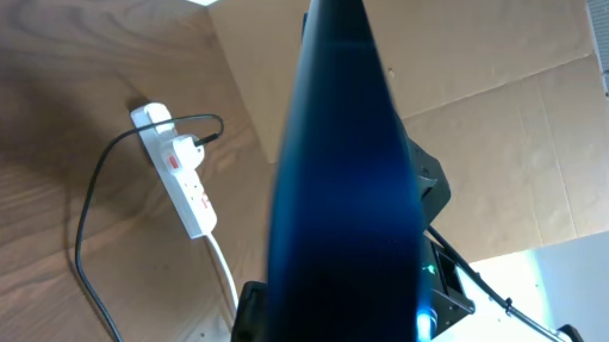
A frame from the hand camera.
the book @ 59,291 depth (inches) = can't see any book
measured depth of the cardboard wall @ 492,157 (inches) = 34
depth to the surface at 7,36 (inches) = 16
